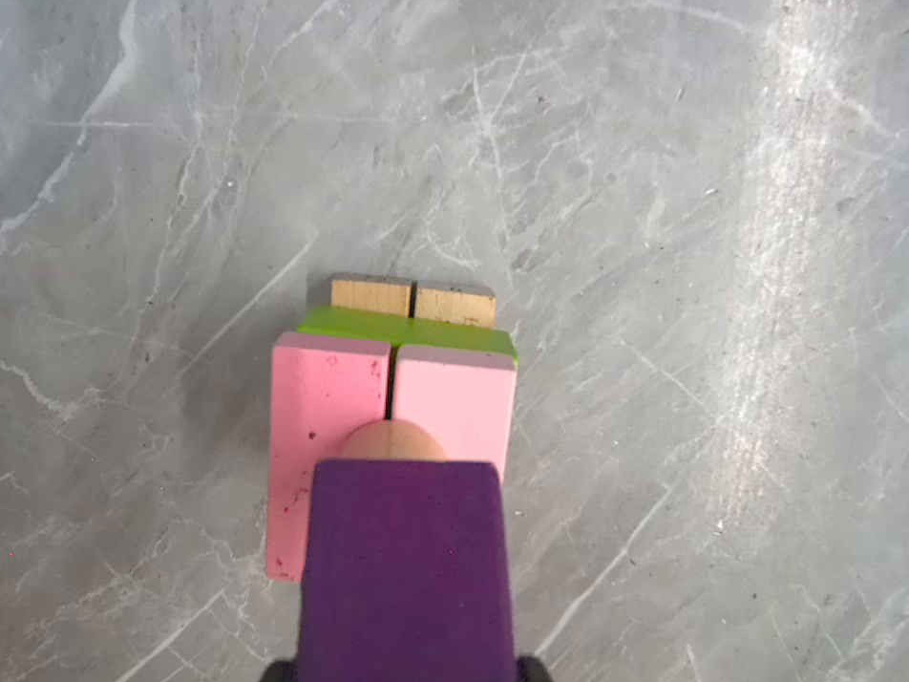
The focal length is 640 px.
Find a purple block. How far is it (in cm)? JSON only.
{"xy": [405, 665], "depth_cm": 8.7}
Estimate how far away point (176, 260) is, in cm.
21.5
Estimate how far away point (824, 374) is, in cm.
21.2
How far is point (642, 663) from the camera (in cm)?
23.7
